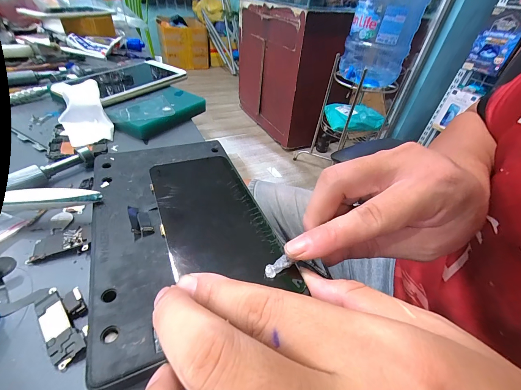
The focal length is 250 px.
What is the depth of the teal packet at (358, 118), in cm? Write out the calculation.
Endpoints: (325, 117), (384, 118)
Physical size: about 30.9 cm
Size in the image = sqrt((384 - 325)^2 + (118 - 117)^2) = 59 px
Depth = focal length * physical size / size in the image = 250 * 30.9 / 59 = 130.9 cm
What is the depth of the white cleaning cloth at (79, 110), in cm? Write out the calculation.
Endpoints: (62, 82), (76, 148)
Physical size: about 7.5 cm
Size in the image = sqrt((76 - 62)^2 + (148 - 82)^2) = 67 px
Depth = focal length * physical size / size in the image = 250 * 7.5 / 67 = 28.0 cm
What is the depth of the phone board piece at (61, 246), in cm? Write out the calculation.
Endpoints: (25, 261), (90, 239)
Physical size: about 4.4 cm
Size in the image = sqrt((90 - 25)^2 + (261 - 239)^2) = 69 px
Depth = focal length * physical size / size in the image = 250 * 4.4 / 69 = 15.9 cm
